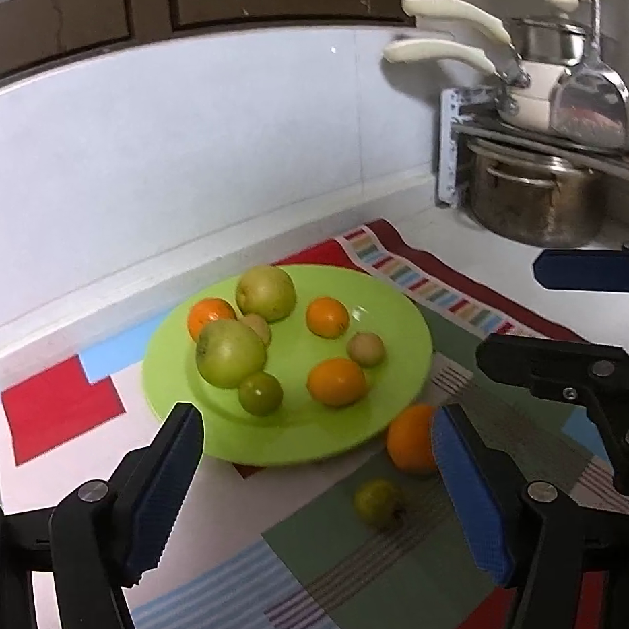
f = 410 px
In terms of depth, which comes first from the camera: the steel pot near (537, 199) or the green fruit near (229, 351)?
The green fruit is nearer.
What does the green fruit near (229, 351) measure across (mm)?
Around 48 millimeters across.
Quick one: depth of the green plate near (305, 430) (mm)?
It's 251 millimeters away.
